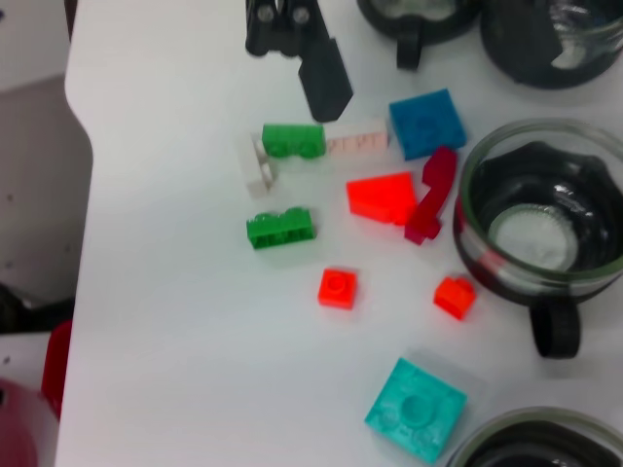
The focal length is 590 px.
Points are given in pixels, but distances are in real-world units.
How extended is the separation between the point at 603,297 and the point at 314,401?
0.445 feet

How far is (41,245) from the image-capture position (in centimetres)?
91.3

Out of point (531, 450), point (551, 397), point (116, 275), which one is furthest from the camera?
point (116, 275)

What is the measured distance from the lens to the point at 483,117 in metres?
0.312

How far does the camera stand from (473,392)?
0.254 m

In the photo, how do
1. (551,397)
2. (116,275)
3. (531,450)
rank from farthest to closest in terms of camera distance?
(116,275)
(551,397)
(531,450)

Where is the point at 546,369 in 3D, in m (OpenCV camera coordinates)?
(0.098, 0.057, 0.254)

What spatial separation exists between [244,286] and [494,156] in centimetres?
13.1

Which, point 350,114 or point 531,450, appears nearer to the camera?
point 531,450

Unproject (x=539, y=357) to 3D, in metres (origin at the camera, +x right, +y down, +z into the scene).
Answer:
(0.096, 0.052, 0.257)

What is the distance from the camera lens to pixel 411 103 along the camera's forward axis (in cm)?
30.9

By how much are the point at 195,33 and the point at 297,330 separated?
7.93 inches

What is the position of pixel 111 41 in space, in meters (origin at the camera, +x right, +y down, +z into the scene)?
(-0.128, -0.122, 0.370)

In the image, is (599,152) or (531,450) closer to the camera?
(531,450)

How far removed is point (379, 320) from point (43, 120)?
567mm

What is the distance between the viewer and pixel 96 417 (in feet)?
0.880

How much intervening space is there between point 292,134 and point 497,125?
0.107m

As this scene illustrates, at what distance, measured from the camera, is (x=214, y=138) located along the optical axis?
328 mm

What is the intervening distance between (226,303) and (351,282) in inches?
2.44

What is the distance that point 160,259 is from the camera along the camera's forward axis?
30.0cm

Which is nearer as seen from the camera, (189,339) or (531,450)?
(531,450)

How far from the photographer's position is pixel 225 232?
302 millimetres

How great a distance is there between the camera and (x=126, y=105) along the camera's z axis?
34.6cm
